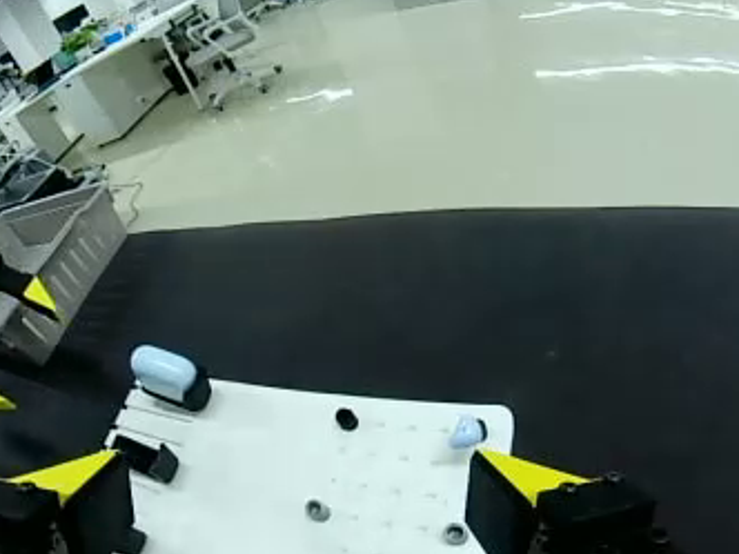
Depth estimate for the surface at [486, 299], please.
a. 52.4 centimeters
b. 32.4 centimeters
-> b. 32.4 centimeters
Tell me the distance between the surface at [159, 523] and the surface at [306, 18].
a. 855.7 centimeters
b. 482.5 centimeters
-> b. 482.5 centimeters
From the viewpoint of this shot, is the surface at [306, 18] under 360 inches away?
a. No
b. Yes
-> b. Yes
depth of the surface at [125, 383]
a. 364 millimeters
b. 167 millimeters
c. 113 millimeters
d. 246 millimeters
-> a. 364 millimeters
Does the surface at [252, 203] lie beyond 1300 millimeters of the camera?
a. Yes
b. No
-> a. Yes
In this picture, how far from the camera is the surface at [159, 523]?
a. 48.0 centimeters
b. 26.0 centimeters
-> b. 26.0 centimeters
